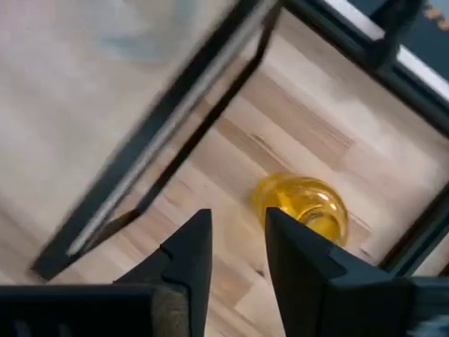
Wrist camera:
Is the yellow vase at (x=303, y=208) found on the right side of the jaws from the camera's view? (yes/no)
yes

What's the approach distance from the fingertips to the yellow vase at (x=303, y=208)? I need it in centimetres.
10 centimetres

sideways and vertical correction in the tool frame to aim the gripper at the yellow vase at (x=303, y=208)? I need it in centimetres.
right by 6 centimetres, then down by 5 centimetres

